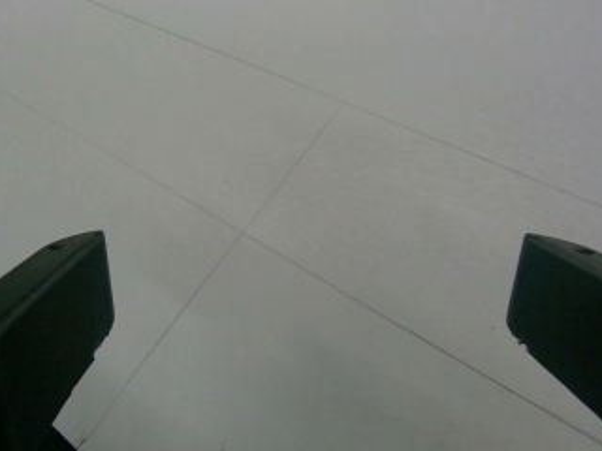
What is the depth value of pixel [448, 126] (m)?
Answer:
0.214 m or so.
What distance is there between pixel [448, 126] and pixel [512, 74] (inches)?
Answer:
It comes to 2.0 in.
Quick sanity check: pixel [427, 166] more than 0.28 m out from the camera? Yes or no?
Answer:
no
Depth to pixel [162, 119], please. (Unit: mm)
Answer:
Looks like 228 mm.
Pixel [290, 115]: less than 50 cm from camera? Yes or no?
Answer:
yes
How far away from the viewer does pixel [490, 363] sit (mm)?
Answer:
162 mm from the camera.
